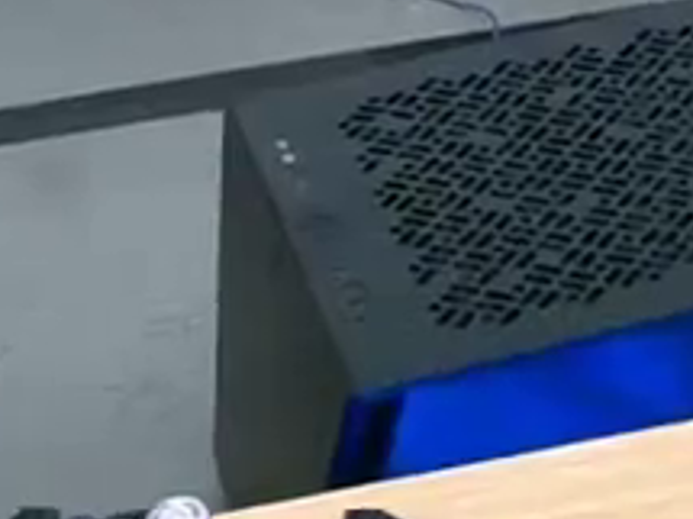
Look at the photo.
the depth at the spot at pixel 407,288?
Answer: 65cm.
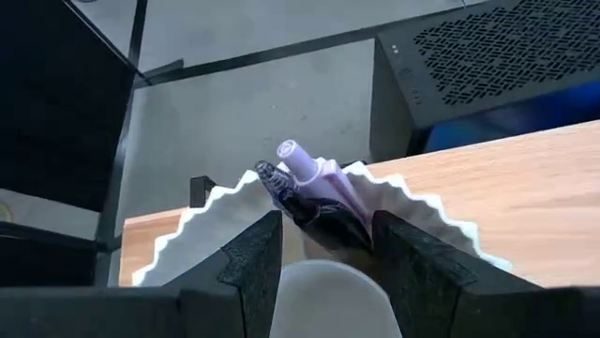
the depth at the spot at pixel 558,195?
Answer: 19cm.
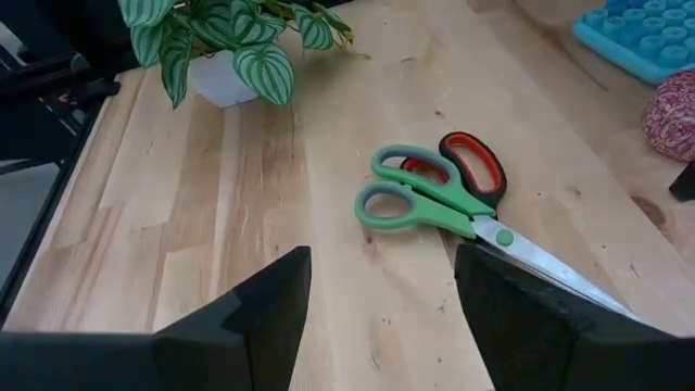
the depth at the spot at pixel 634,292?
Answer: 21cm.
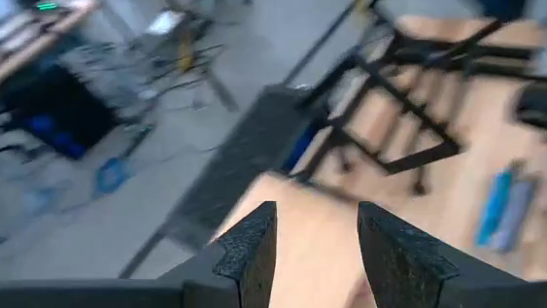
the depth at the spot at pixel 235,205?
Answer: 83cm.
